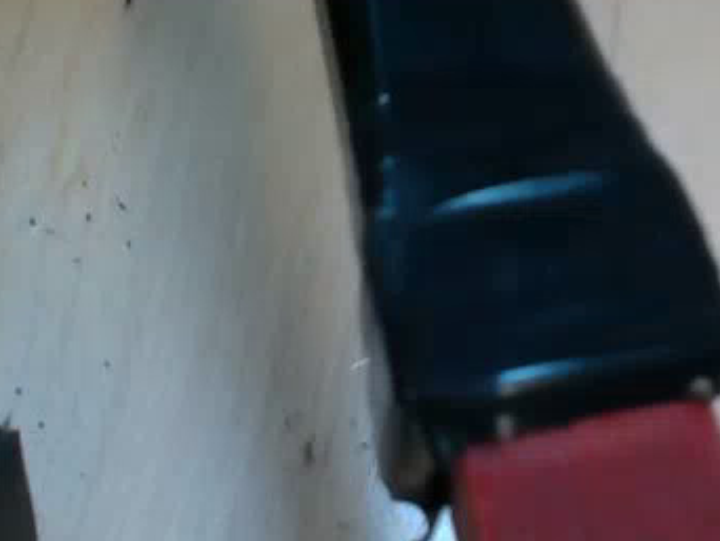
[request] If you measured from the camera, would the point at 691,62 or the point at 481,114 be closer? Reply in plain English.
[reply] Closer: the point at 481,114
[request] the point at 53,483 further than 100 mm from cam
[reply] yep
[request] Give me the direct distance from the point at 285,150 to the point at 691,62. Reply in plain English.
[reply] The distance is about 89 mm.
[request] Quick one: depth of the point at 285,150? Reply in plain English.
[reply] Around 261 mm.
